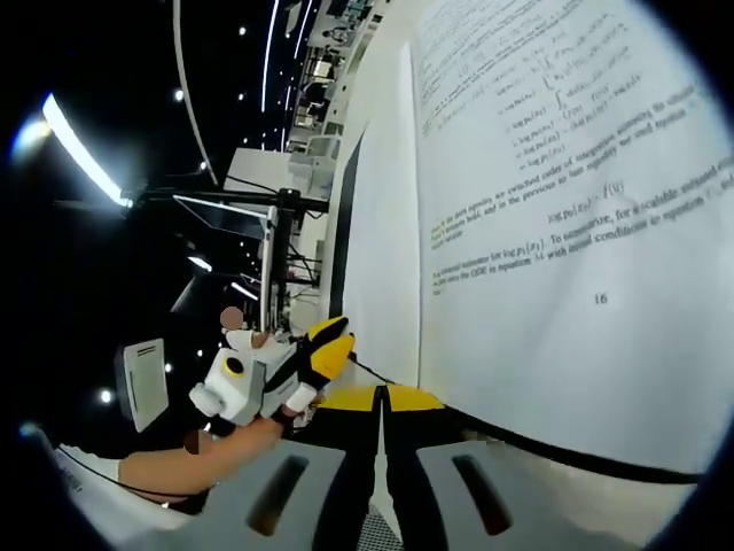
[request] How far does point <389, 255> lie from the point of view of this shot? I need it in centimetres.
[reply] 15.4 centimetres
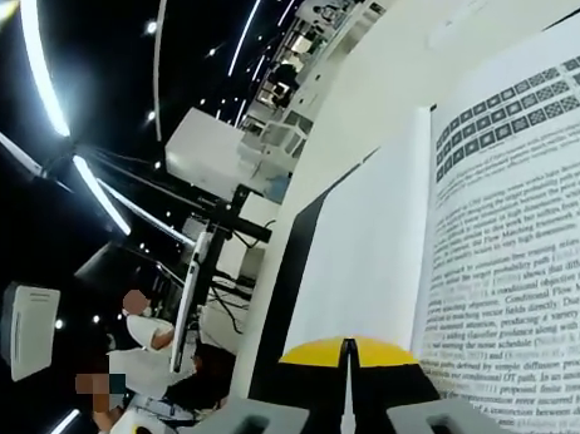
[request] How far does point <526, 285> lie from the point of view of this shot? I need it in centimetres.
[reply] 5.7 centimetres
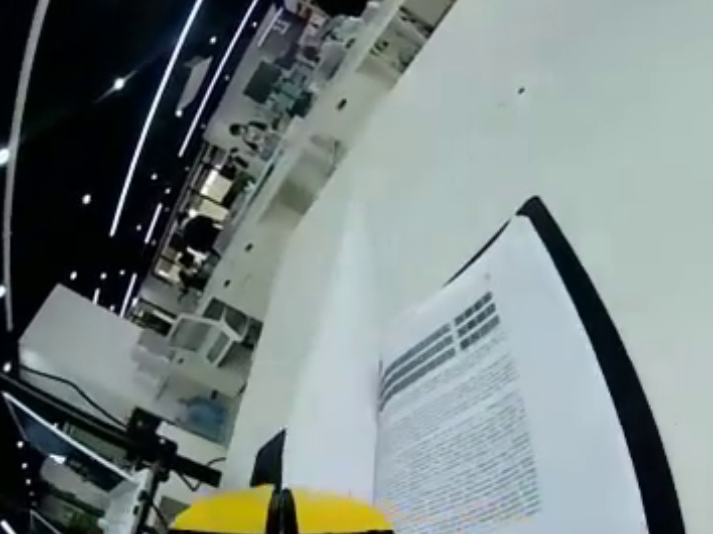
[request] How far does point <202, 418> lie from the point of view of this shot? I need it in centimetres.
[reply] 355.8 centimetres
